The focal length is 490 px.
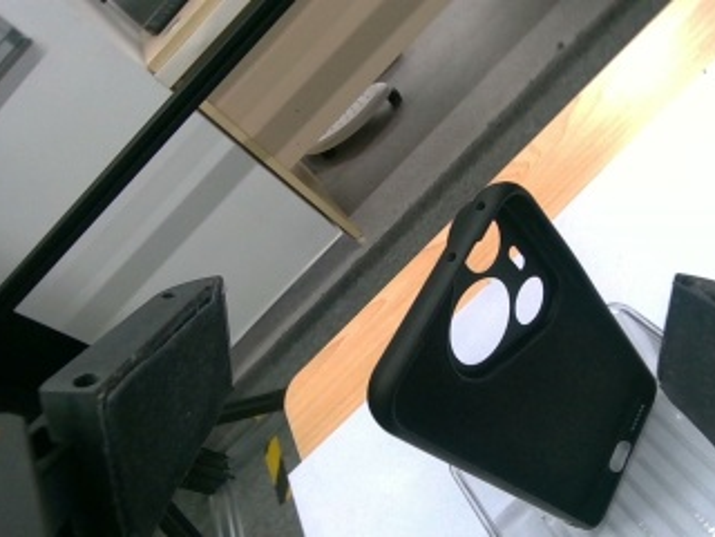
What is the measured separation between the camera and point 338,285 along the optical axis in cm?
150.3

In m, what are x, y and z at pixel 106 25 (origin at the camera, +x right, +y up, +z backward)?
(-0.552, 0.535, -1.104)

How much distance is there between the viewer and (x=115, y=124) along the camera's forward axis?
1.11m

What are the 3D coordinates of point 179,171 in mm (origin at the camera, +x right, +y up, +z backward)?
(-432, 238, -1219)

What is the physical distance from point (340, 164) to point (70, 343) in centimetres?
111.3

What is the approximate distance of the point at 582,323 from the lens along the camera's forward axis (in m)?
0.18

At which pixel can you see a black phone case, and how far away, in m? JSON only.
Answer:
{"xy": [517, 363], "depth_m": 0.161}

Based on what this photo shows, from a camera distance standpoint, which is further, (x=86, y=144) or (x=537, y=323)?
(x=86, y=144)

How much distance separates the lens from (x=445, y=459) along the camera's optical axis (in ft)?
0.46

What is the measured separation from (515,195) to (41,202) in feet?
4.14

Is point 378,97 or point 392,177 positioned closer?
point 392,177

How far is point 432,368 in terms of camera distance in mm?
132

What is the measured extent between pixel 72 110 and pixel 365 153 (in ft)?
3.20

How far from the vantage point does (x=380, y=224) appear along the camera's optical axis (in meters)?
1.52

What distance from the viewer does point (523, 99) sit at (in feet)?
4.56

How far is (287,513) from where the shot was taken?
1.22 meters

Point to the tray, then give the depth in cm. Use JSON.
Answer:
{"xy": [689, 504], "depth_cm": 19.9}

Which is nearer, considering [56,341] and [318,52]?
[56,341]

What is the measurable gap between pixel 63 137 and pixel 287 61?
1.730 ft
